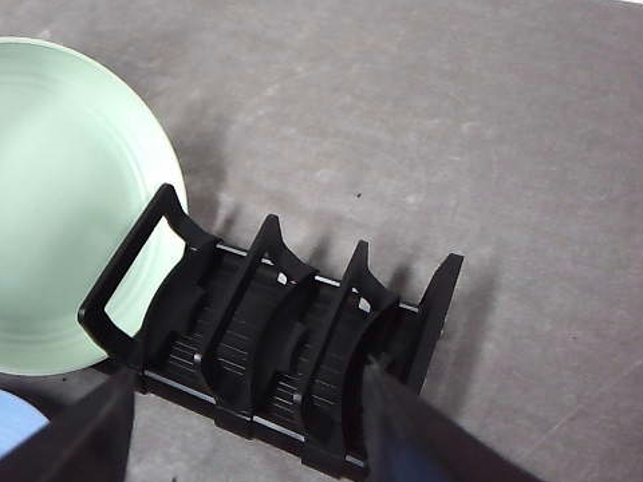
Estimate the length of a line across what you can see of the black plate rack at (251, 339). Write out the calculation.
Physical size ~ 18.4 cm
Opposite edges: (109, 263), (425, 376)
Size in pixels = sqrt((425 - 109)**2 + (376 - 263)**2) = 336 px
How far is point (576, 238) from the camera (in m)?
0.412
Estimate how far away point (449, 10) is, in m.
0.567
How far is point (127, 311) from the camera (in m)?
0.399
